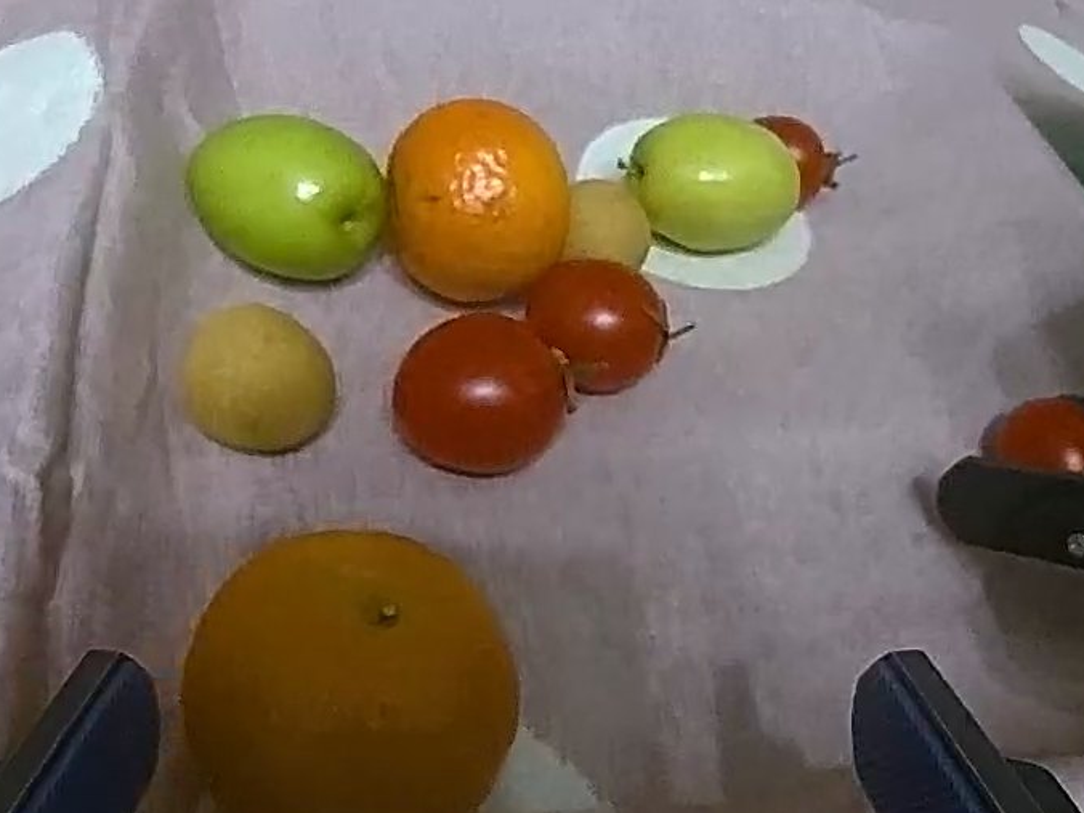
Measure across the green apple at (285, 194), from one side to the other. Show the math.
True size ≈ 3.3 cm
Edge pixels: (250, 266), (321, 124)
Size in pixels = √((321 - 250)² + (266 - 124)²) = 159 px
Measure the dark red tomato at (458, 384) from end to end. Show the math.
True size ≈ 3.1 cm
Edge pixels: (404, 357), (556, 433)
Size in pixels = √((556 - 404)² + (433 - 357)²) = 170 px
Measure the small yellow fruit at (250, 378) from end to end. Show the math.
True size ≈ 2.8 cm
Edge pixels: (180, 378), (335, 378)
Size in pixels = 335 - 180 = 155 px
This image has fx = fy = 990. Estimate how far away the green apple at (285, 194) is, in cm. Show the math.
Distance from the camera = focal length × true size / size in pixels = 990 × 3.3 / 159 = 20.5 cm
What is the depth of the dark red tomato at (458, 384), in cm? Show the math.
Distance from the camera = focal length × true size / size in pixels = 990 × 3.1 / 170 = 18.1 cm
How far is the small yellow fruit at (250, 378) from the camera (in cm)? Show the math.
Distance from the camera = focal length × true size / size in pixels = 990 × 2.8 / 155 = 17.9 cm
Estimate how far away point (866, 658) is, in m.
0.18
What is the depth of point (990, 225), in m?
0.27
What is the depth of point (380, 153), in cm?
24.5
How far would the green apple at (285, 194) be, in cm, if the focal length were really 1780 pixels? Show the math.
Distance from the camera = focal length × true size / size in pixels = 1780 × 3.3 / 159 = 36.9 cm
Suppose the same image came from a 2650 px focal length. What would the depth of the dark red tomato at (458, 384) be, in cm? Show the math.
Distance from the camera = focal length × true size / size in pixels = 2650 × 3.1 / 170 = 48.3 cm
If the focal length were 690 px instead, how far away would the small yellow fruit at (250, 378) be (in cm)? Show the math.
Distance from the camera = focal length × true size / size in pixels = 690 × 2.8 / 155 = 12.5 cm
